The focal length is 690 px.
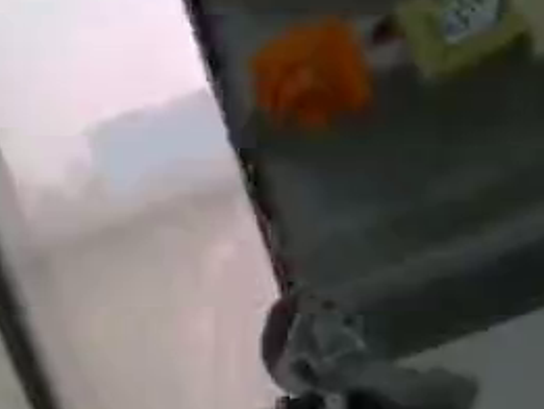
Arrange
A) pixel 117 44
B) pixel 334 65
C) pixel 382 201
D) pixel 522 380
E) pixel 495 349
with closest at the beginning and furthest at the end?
pixel 522 380 → pixel 495 349 → pixel 334 65 → pixel 382 201 → pixel 117 44

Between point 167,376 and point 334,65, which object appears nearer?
point 334,65

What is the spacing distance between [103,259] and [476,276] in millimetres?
919

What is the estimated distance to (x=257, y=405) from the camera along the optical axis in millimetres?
1797

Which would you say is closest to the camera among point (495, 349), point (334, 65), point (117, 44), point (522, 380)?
point (522, 380)

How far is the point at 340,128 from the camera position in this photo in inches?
59.90

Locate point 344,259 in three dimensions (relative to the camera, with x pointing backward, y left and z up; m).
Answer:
(-1.322, -0.141, -0.108)

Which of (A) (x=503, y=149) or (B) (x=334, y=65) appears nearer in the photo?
(B) (x=334, y=65)

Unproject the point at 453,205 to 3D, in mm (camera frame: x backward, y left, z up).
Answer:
(-1459, -387, -3)

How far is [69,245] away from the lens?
5.761 ft

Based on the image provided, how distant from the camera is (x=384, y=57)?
1.16m

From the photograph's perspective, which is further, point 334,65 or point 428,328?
point 428,328

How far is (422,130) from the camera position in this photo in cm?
153.6

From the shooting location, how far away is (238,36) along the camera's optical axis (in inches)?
60.16

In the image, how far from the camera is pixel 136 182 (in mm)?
1734

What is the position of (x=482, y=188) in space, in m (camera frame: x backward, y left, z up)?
(-1.516, -0.467, 0.034)

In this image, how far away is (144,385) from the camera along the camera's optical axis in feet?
5.89

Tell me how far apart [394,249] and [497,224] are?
0.629ft

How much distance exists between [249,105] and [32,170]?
80.7 cm

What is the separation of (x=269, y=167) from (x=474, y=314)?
572mm

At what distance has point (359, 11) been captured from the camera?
60.54 inches

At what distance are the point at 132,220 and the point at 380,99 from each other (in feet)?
2.25

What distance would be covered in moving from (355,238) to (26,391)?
0.97 meters
